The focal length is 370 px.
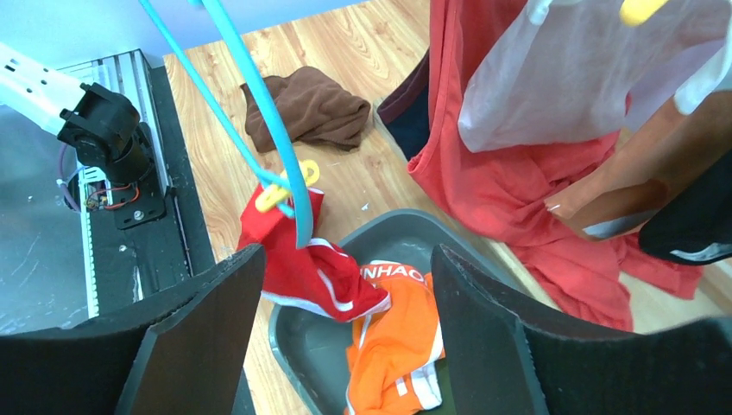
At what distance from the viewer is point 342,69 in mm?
711

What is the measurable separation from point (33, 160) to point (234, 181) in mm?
338

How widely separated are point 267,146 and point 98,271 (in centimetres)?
29.5

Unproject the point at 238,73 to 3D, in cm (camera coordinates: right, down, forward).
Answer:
(-23.6, -25.1, 70.7)

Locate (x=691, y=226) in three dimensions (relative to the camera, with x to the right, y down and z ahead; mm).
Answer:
(214, 14, 239)

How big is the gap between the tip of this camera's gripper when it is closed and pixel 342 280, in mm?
246

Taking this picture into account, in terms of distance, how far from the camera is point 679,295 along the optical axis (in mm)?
479

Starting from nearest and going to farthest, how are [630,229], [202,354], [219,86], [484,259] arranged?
1. [202,354]
2. [630,229]
3. [484,259]
4. [219,86]

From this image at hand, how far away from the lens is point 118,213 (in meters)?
0.55

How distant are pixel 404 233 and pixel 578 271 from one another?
0.23 m

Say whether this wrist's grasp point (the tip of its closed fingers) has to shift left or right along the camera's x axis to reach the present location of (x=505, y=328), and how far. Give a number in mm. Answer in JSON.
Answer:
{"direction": "right", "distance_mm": 35}

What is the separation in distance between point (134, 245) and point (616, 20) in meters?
0.61

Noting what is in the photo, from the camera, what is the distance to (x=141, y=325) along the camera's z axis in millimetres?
70

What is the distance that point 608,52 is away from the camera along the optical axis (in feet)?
1.02

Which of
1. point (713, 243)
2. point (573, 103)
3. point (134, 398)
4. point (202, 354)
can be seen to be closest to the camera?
point (134, 398)

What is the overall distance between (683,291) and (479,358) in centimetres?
55.2

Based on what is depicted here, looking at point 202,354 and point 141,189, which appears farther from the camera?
point 141,189

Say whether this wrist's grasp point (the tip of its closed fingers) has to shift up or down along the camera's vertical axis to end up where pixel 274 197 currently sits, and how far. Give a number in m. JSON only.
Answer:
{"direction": "up", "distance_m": 0.026}

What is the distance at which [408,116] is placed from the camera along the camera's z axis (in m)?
0.41

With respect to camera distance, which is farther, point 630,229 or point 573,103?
point 573,103

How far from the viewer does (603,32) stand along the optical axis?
288 mm

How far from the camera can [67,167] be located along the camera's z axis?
59.2 centimetres

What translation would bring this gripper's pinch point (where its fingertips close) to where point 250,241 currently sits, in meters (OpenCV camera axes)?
(-0.087, 0.011, 0.159)

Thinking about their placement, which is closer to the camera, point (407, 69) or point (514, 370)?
point (514, 370)

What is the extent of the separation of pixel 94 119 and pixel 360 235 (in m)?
0.36

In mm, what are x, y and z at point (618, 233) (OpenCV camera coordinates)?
(223, 25, 320)

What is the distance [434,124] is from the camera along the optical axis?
14.98 inches
